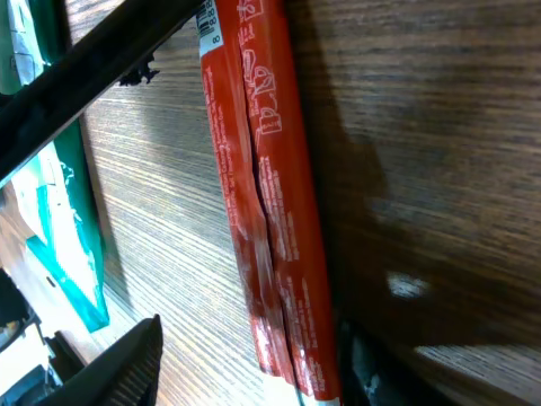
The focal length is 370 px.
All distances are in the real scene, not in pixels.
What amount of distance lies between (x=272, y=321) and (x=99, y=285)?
0.16 metres

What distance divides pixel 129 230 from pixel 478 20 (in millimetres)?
165

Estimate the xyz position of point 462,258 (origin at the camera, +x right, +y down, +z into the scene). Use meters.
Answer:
(0.036, 0.010, 0.070)

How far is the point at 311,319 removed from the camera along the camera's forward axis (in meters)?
0.08

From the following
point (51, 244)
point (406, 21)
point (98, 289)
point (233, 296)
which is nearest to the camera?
point (406, 21)

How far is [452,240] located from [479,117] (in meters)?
0.02

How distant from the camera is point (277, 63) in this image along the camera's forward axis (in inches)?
2.95

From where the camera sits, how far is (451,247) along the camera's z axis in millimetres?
70

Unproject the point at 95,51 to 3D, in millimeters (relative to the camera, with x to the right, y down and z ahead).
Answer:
(-35, -30, 70)

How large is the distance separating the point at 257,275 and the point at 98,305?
165 millimetres

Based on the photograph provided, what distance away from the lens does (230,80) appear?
8.0 centimetres

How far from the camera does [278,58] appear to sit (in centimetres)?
7.5

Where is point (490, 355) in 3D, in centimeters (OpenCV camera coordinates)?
(4.2, 3.0, 7.2)

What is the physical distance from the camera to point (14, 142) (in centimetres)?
6.5

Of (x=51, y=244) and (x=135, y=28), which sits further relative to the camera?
(x=51, y=244)

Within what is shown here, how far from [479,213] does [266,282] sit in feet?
0.15

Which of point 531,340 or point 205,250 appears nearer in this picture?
point 531,340

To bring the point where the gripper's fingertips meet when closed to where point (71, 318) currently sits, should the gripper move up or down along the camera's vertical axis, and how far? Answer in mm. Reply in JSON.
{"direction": "down", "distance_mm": 90}

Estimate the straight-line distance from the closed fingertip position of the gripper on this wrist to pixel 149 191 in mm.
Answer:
81

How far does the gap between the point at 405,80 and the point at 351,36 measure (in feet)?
0.04

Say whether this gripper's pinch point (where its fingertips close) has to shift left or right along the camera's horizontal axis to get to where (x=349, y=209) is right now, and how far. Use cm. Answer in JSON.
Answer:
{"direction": "right", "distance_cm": 2.3}

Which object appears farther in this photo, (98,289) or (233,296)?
(98,289)

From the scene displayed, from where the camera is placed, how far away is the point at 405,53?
0.06m

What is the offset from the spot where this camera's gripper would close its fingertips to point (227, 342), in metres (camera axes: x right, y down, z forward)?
(-0.012, 0.022, 0.052)

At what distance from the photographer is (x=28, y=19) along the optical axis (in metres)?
0.14

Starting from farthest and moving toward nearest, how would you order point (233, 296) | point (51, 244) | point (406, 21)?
point (51, 244) → point (233, 296) → point (406, 21)

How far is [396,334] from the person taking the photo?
0.09 metres
